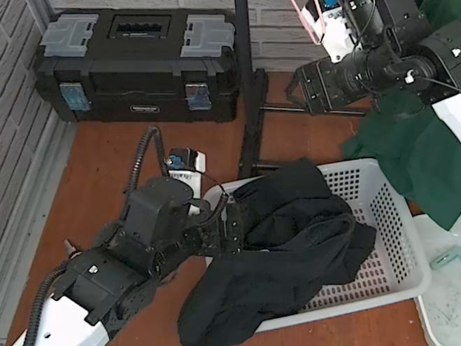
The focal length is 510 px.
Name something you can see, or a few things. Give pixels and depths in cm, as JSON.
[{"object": "white perforated laundry basket", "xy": [393, 265], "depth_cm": 90.3}, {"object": "black t-shirt", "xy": [290, 223], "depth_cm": 88.5}, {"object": "black toolbox", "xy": [142, 65], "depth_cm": 100.7}]
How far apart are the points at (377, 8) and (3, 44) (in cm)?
78.9
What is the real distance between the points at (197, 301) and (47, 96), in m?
0.558
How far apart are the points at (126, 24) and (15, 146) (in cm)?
33.7
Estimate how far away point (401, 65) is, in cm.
51.3
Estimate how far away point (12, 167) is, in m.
1.027
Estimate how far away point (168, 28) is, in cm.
106.2
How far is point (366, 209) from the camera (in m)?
0.985
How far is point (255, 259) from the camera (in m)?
0.774
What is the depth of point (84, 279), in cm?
52.1
